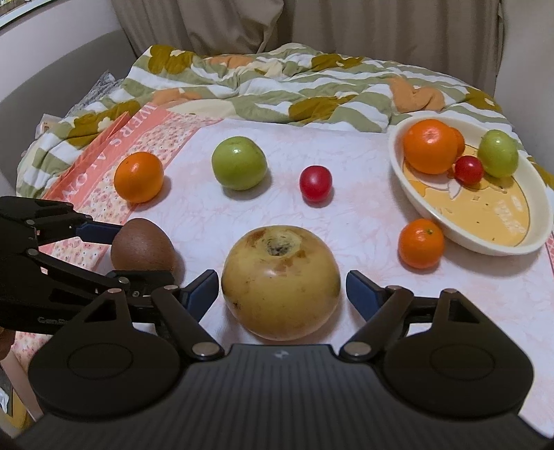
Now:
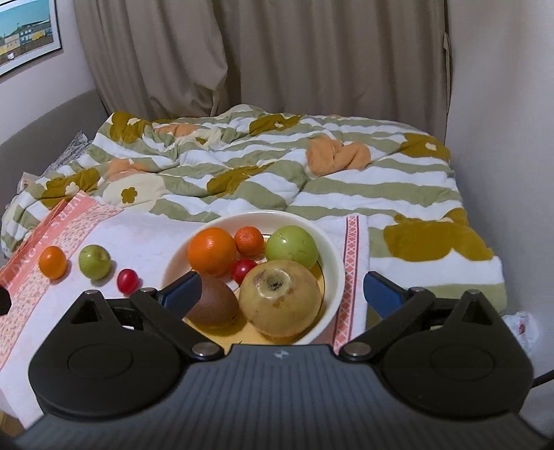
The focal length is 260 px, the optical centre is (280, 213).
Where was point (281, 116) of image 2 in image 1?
[339, 56]
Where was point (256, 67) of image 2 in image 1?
[311, 7]
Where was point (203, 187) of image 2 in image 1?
[285, 113]
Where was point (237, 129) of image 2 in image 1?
[298, 63]
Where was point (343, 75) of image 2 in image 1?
[400, 25]
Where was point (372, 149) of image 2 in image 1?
[445, 94]
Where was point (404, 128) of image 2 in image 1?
[462, 83]
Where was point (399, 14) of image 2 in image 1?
out of view
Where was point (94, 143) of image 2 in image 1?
[129, 77]
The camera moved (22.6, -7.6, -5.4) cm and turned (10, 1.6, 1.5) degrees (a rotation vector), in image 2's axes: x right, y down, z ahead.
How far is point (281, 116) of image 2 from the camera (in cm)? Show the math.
In image 1: (339, 56)
Lens distortion: too large to triangulate
Estimated depth: about 119.7 cm
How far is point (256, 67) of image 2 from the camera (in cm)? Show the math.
In image 1: (311, 7)
Lens distortion: too large to triangulate
Estimated depth: about 119.9 cm
